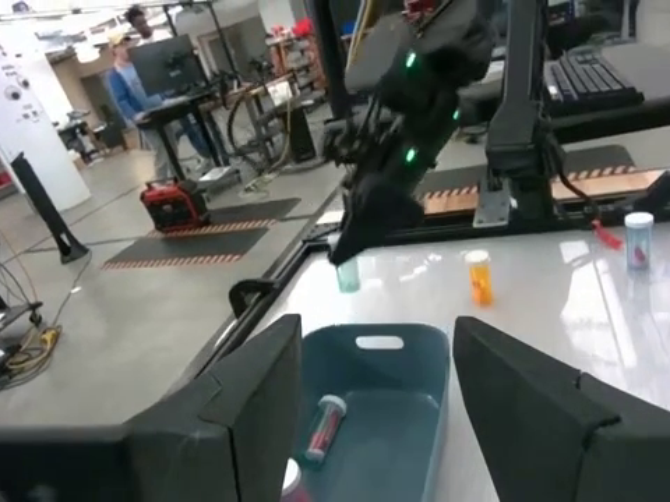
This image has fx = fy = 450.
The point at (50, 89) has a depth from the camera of 4.78 m.
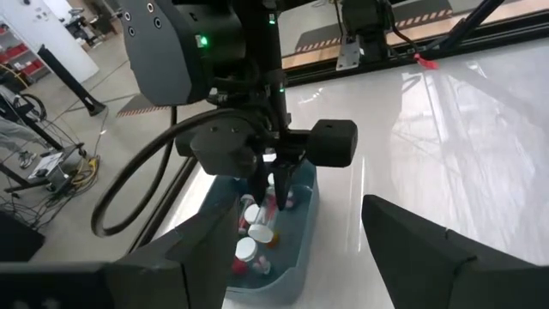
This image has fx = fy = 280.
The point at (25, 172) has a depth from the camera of 2.93 m.
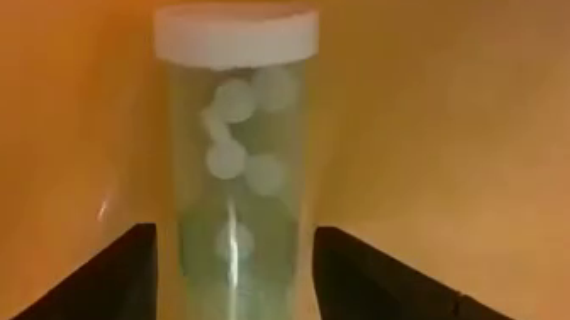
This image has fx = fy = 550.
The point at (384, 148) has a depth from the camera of 0.12 m.
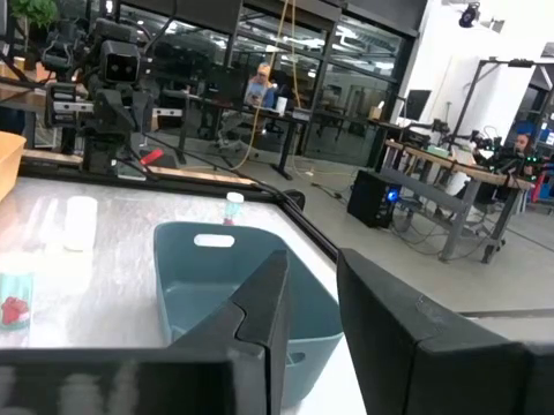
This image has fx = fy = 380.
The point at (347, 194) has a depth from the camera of 4.44 m.
